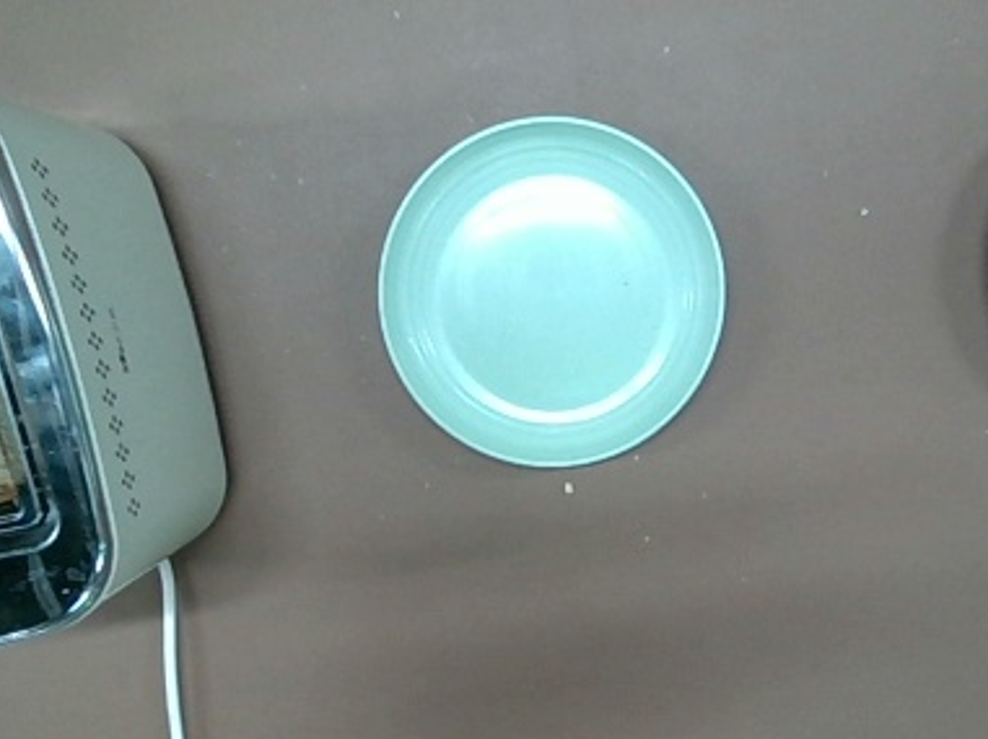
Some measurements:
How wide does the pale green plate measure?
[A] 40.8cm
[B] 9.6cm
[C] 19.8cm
[C] 19.8cm
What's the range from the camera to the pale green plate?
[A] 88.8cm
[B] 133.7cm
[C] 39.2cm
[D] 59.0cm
[D] 59.0cm
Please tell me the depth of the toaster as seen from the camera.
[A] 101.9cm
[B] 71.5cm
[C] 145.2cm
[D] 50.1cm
[D] 50.1cm
